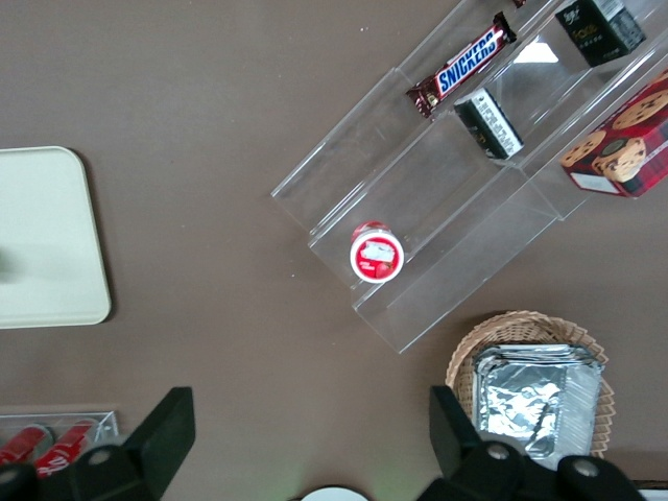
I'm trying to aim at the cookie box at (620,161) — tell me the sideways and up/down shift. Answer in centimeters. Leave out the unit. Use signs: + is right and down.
23.8, -10.4
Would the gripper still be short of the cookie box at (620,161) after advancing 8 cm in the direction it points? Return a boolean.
true
